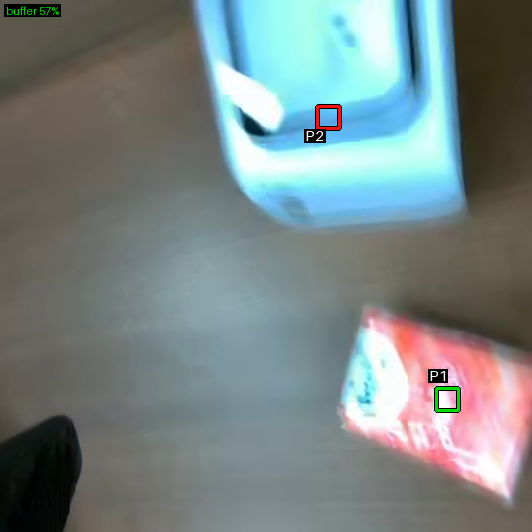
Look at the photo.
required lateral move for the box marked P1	right
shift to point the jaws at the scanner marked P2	right by 0.7 centimeters, then up by 4.6 centimeters
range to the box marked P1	19.5 centimeters
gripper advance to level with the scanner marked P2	11.7 centimeters
